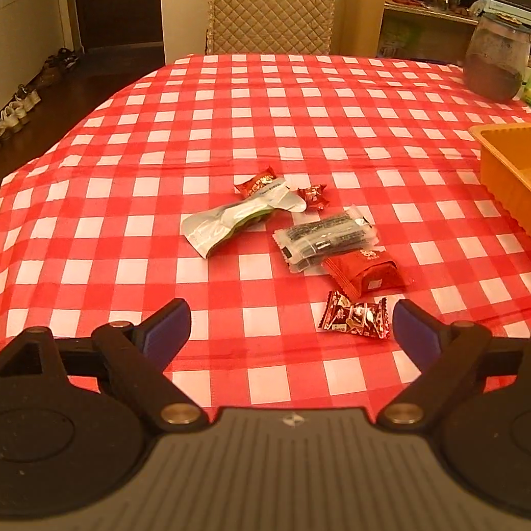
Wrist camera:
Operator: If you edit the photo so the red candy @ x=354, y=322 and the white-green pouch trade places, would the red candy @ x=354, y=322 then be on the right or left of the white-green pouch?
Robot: left
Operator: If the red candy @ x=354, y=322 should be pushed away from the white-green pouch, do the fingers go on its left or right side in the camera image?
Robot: left
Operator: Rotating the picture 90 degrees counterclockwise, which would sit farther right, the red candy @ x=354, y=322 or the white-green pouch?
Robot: the red candy
